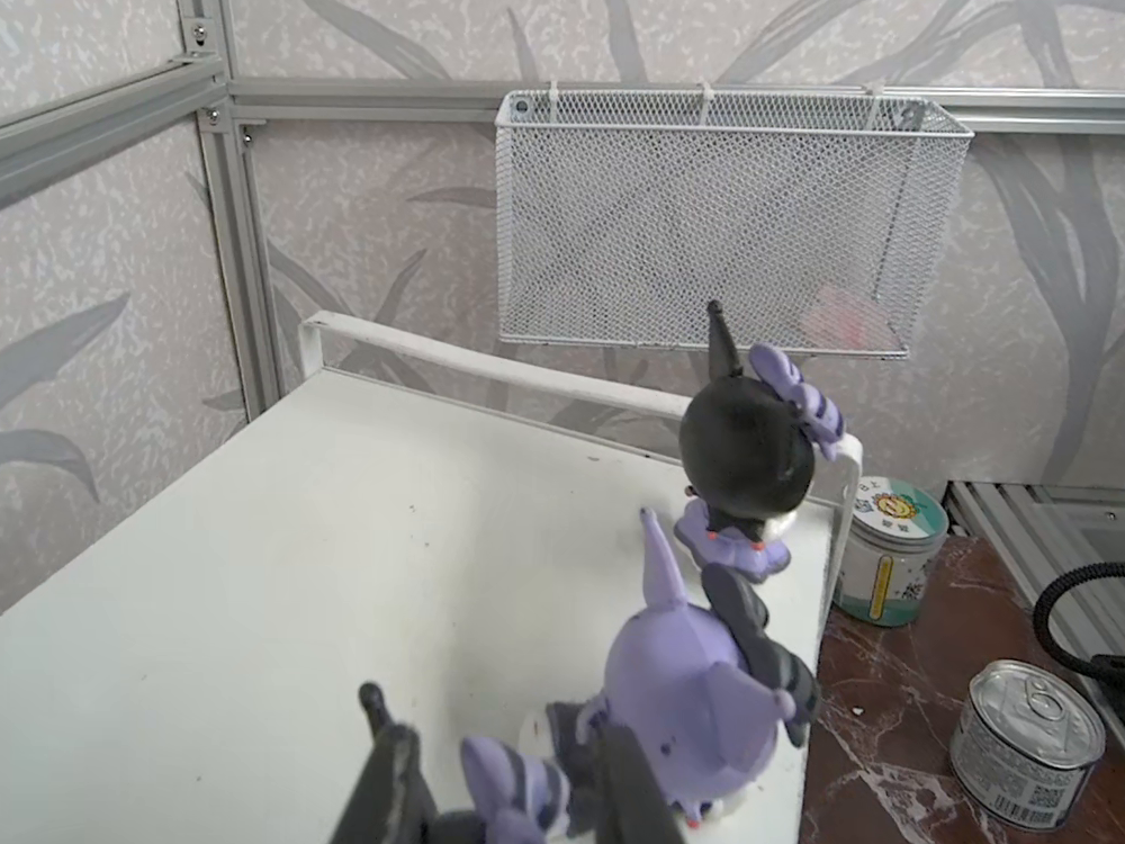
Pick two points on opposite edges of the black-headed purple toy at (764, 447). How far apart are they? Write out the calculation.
Physical size ≈ 3.3 cm
Opposite edges: (681, 427), (814, 459)
Size in pixels = √((814 - 681)² + (459 - 427)²) = 137 px
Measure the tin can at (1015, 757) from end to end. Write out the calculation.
Physical size ≈ 9.4 cm
Opposite edges: (988, 809), (1058, 679)
Size in pixels = √((1058 - 988)² + (809 - 679)²) = 148 px
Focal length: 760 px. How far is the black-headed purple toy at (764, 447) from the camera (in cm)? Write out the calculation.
Distance = focal length × physical size / size in pixels = 760 × 3.3 / 137 = 18.3 cm
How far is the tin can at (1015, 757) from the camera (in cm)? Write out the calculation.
Distance = focal length × physical size / size in pixels = 760 × 9.4 / 148 = 48.3 cm
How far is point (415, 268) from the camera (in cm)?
75.2
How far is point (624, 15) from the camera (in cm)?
63.7
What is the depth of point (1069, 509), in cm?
76.2
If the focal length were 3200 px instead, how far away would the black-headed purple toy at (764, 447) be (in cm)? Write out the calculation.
Distance = focal length × physical size / size in pixels = 3200 × 3.3 / 137 = 77.1 cm
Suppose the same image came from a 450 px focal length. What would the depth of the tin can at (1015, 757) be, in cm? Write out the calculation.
Distance = focal length × physical size / size in pixels = 450 × 9.4 / 148 = 28.6 cm
